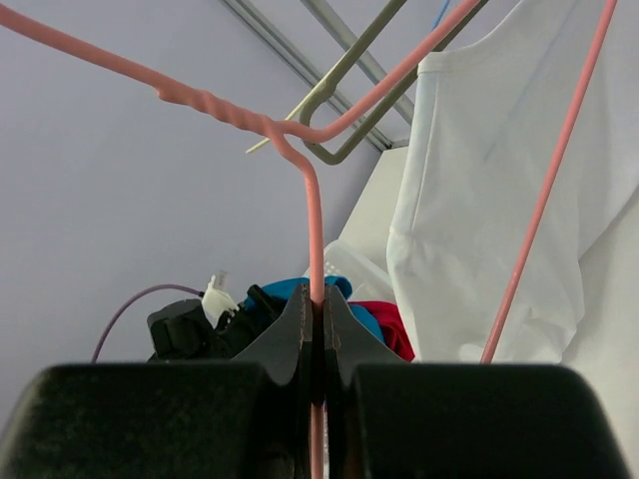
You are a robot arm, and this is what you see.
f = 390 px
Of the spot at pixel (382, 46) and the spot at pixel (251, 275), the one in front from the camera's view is the spot at pixel (382, 46).
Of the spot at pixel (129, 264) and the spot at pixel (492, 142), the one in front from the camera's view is the spot at pixel (492, 142).
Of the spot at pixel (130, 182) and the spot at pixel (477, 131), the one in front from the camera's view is the spot at pixel (477, 131).
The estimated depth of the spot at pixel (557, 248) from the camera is 39.4 centimeters.
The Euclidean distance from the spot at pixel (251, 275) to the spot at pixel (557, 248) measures 64.4 centimeters.
